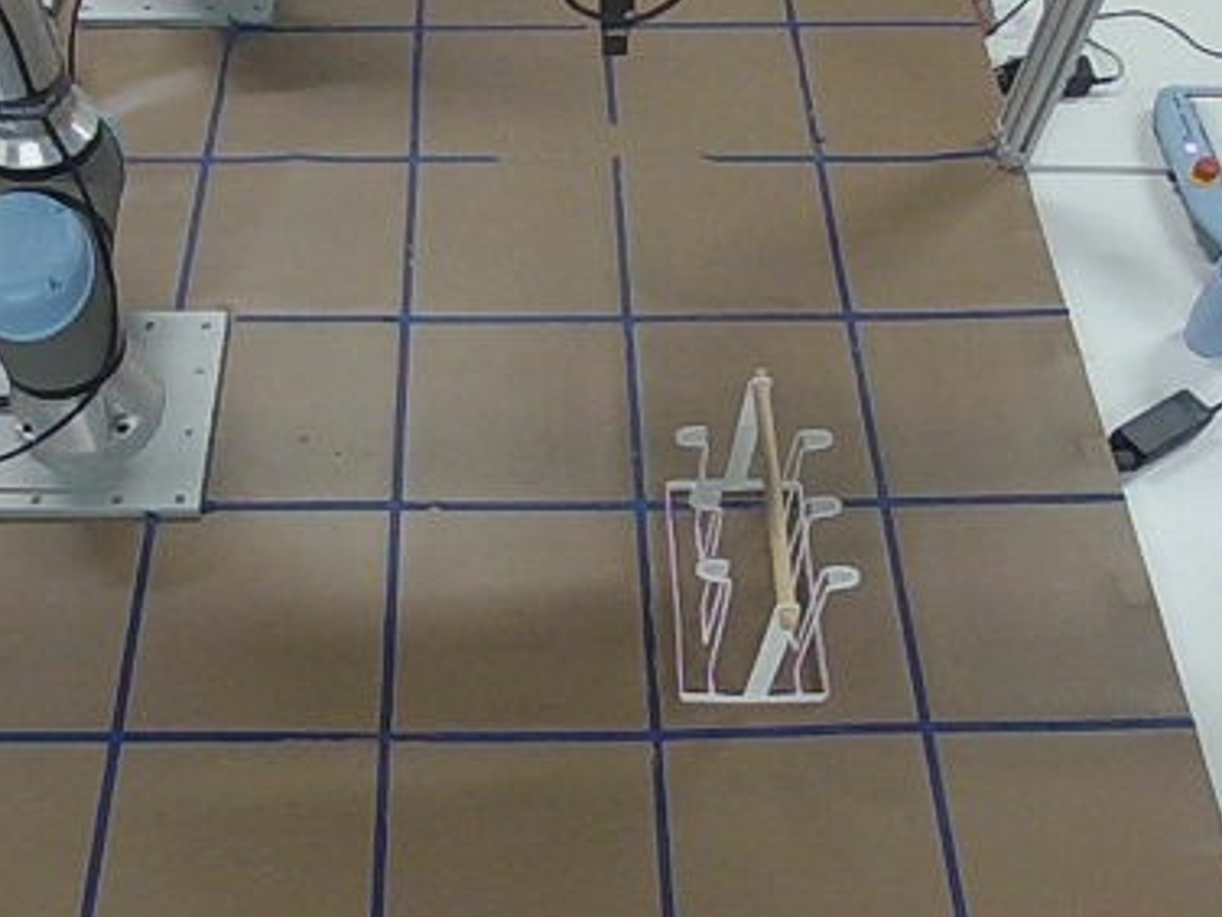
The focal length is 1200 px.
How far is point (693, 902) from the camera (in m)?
0.992
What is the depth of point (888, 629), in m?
1.113
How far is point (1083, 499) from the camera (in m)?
1.181
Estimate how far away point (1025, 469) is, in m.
1.198
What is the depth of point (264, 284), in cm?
132.6
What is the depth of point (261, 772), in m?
1.050
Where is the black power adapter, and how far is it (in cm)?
(1135, 443), 128.7 cm
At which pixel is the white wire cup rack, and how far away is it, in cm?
(768, 573), 93.7 cm
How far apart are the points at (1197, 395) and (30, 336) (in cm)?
121.6
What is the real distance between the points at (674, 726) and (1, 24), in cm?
80.4
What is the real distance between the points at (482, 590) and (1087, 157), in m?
1.009
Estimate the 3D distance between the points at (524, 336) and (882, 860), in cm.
64.2
